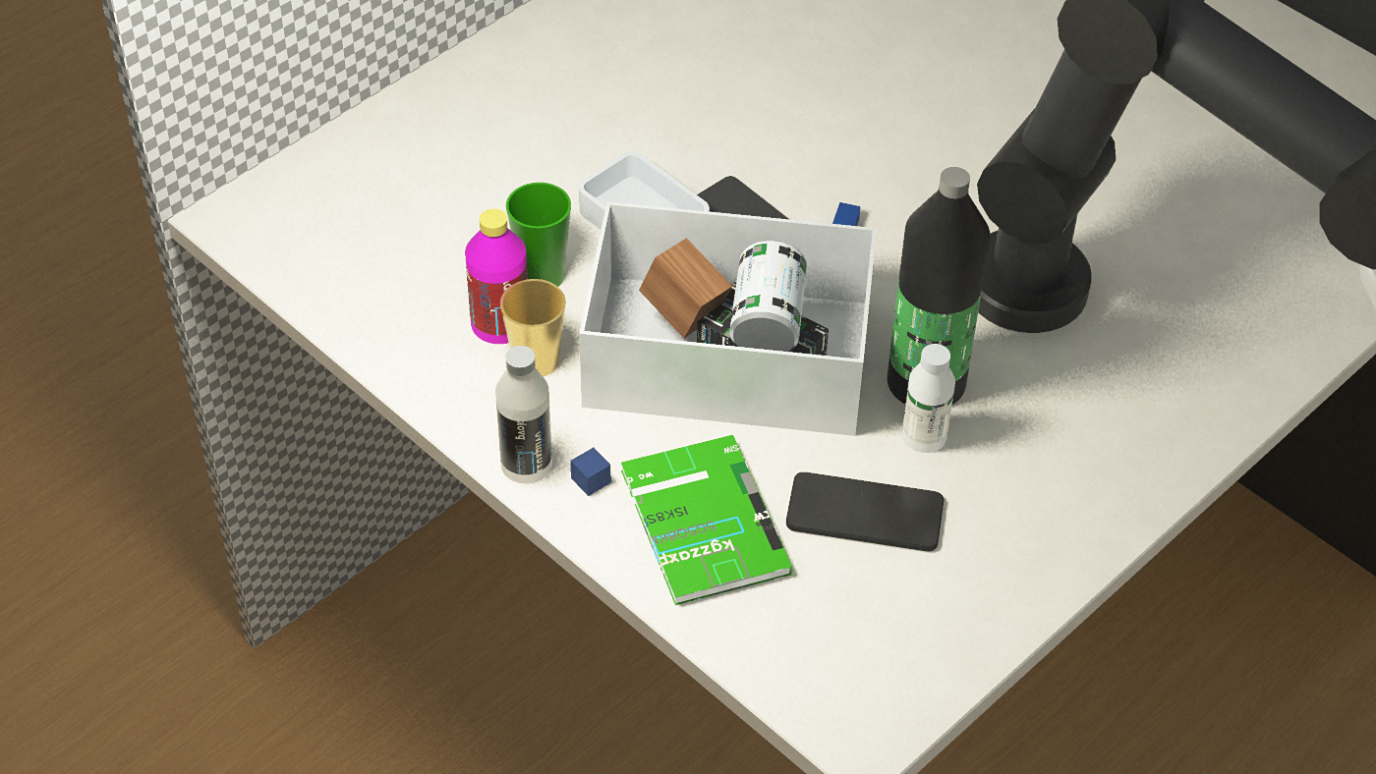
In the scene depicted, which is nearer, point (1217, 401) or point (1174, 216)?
point (1217, 401)

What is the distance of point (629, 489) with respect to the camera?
245.7cm

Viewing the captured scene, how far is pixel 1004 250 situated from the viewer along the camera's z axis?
2582 mm

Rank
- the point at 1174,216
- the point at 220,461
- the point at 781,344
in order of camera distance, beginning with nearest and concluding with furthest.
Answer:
1. the point at 781,344
2. the point at 1174,216
3. the point at 220,461

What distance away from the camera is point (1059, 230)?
2.481 m

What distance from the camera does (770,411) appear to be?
2.498 meters

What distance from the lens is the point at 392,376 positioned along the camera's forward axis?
2558 mm

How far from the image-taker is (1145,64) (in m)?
2.265

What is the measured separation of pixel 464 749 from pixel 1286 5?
1.504m

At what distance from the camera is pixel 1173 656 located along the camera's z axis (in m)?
3.380

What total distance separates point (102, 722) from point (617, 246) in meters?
1.183

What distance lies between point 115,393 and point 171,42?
1.239 m

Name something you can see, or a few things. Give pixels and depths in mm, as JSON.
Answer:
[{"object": "bottle", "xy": [929, 401], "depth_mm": 2434}]

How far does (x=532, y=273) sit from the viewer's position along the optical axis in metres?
2.618

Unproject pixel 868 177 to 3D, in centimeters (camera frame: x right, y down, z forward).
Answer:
(21.6, -25.2, 277.7)

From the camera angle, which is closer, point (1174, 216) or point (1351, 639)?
point (1174, 216)

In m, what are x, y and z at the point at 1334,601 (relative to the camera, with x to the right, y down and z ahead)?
(0.962, 0.320, 3.449)

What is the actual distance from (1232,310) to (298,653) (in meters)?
1.465
